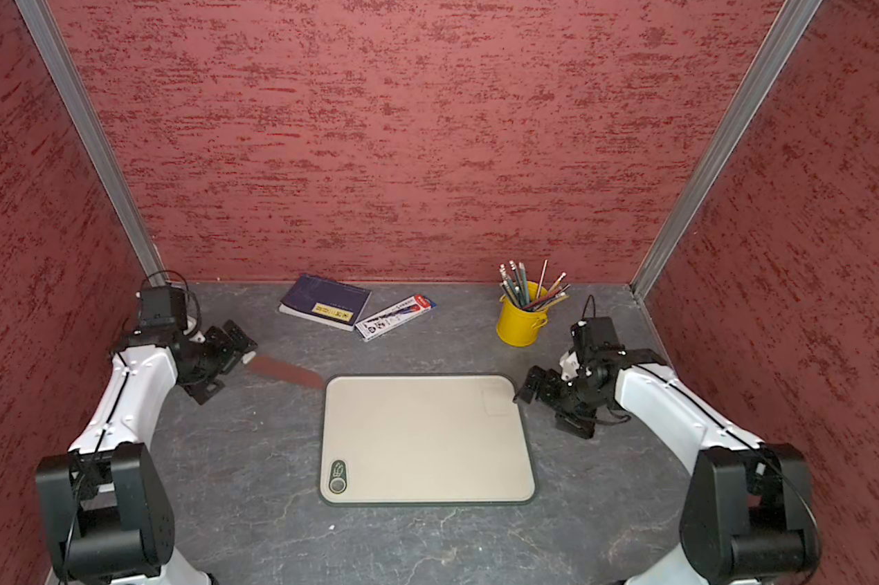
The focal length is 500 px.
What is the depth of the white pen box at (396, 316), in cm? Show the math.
Actual size ≈ 18.8 cm
Edges: (361, 333), (430, 298)
Apparent size = √((430 - 361)² + (333 - 298)²) = 77 px
Depth = focal length × actual size / apparent size = 500 × 18.8 / 77 = 122.1 cm
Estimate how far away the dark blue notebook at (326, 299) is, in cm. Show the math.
Actual size ≈ 18.9 cm
Edges: (290, 286), (363, 312)
Apparent size = √((363 - 290)² + (312 - 286)²) = 77 px
Depth = focal length × actual size / apparent size = 500 × 18.9 / 77 = 122.7 cm
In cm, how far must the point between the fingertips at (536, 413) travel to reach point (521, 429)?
7.3
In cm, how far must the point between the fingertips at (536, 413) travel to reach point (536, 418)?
9.0
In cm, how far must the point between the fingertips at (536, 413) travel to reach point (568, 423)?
9.4
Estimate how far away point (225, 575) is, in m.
0.818
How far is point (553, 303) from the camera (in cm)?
102.3
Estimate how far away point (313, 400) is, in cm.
102.8
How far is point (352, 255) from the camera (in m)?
1.200
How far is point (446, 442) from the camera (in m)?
0.952
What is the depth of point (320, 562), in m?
0.827
